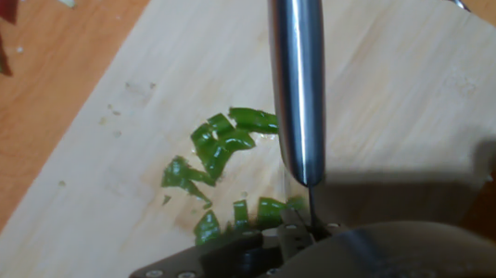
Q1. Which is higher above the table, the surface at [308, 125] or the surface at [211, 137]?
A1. The surface at [308, 125].

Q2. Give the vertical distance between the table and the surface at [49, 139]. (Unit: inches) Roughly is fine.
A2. 0 inches.

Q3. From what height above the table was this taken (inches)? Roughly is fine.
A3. 11 inches.

